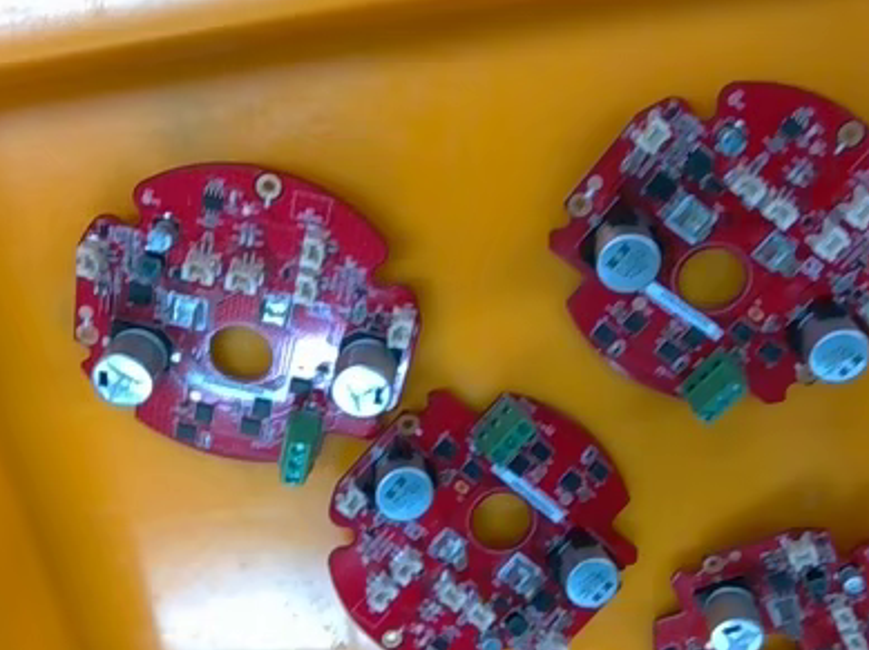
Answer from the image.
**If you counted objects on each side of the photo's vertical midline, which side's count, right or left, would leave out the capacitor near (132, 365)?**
right

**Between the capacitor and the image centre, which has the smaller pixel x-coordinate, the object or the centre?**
the object

